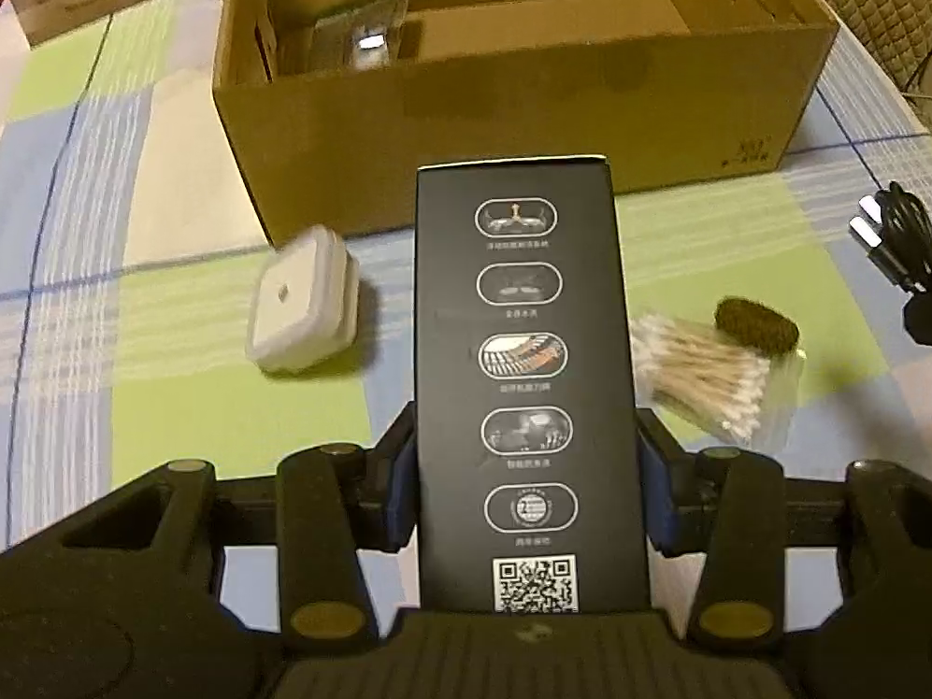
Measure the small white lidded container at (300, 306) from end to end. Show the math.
Physical size ≈ 7.4 cm
Edge pixels: (299, 373), (308, 229)
Apparent size = √((308 - 299)² + (373 - 229)²) = 144 px
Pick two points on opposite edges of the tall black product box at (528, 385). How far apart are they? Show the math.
Physical size ≈ 3.9 cm
Edge pixels: (416, 388), (631, 383)
Apparent size = √((631 - 416)² + (388 - 383)²) = 215 px
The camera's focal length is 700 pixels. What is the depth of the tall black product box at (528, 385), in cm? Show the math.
Distance from the camera = focal length · physical size / apparent size = 700 · 3.9 / 215 = 12.7 cm
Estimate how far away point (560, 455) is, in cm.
12.1
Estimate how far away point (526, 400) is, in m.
0.124
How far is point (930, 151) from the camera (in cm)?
48.5
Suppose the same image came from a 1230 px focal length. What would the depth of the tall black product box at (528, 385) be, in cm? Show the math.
Distance from the camera = focal length · physical size / apparent size = 1230 · 3.9 / 215 = 22.3 cm
